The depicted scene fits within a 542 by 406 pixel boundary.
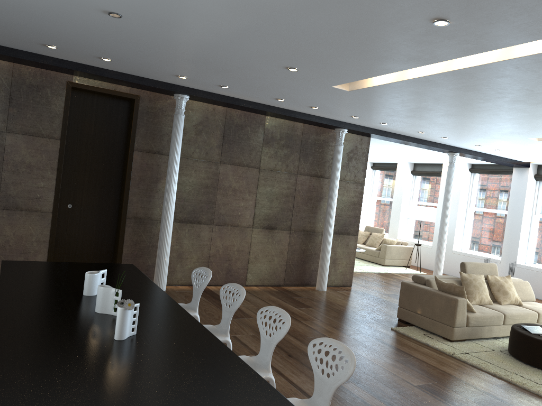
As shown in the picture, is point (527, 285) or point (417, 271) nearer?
point (527, 285)

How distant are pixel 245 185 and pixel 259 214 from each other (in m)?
0.56

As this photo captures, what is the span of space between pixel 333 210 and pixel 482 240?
18.8 feet

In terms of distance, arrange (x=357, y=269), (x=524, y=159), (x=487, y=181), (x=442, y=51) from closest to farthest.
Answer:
(x=442, y=51) → (x=524, y=159) → (x=357, y=269) → (x=487, y=181)

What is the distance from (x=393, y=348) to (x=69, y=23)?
4.88 m

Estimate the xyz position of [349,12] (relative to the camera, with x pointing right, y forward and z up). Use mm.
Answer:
(560, 3343, 1355)

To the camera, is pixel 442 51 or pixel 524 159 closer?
pixel 442 51

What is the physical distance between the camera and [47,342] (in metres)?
2.48

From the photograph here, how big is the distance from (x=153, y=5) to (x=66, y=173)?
149 inches

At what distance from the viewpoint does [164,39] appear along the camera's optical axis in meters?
4.53

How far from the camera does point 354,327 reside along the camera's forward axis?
20.4 ft

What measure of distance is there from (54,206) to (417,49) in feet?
16.5

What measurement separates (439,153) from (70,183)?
318 inches

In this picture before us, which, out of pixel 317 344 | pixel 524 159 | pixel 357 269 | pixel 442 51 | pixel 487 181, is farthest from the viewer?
pixel 487 181

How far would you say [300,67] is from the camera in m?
4.95

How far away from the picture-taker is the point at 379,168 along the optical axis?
50.7 feet

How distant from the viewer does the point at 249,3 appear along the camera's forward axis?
134 inches

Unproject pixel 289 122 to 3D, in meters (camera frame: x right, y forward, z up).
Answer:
(0.32, 8.09, 1.38)

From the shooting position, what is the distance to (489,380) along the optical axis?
483 cm

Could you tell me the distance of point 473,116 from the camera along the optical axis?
633 cm

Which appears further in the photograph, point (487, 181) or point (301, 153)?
point (487, 181)

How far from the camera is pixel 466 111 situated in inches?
241

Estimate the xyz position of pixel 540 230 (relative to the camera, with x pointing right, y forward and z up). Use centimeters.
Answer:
(616, 1074, -62)
